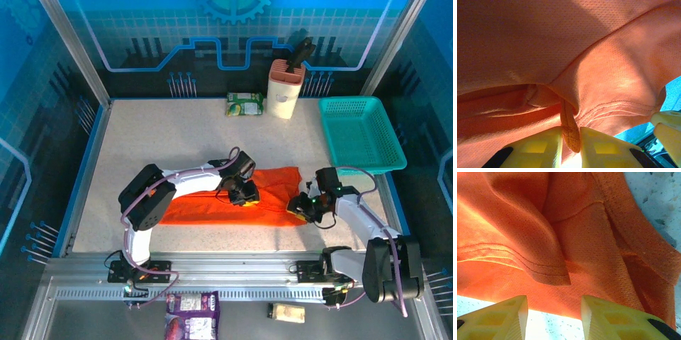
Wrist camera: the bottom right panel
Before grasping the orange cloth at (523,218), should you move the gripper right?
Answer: No
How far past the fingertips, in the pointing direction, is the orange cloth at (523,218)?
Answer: Still 25 mm.
